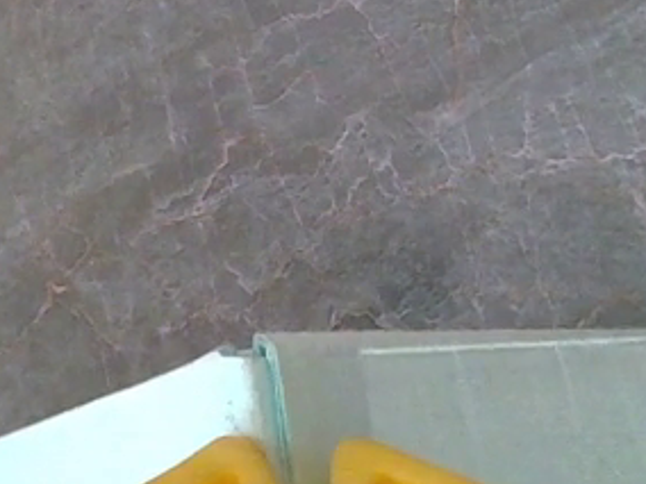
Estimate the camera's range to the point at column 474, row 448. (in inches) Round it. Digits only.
5
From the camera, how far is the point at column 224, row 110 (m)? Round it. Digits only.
0.25
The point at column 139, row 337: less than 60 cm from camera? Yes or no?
yes
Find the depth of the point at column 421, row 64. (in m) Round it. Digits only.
0.20
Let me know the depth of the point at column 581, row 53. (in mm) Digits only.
175
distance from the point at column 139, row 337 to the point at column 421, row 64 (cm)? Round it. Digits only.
13
